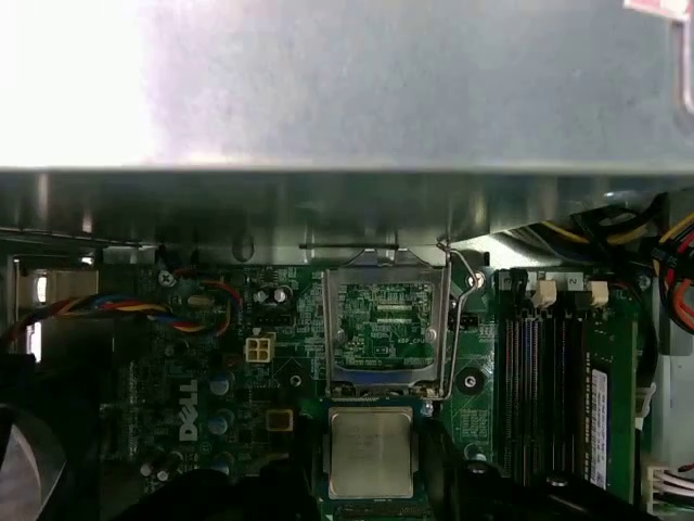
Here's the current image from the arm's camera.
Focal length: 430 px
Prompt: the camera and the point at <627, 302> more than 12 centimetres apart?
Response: yes

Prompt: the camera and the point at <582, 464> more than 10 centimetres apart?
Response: yes

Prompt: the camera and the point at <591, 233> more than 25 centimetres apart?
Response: no

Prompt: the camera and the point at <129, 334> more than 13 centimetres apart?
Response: yes

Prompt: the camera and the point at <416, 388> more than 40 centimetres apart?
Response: no

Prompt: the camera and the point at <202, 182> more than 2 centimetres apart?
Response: yes

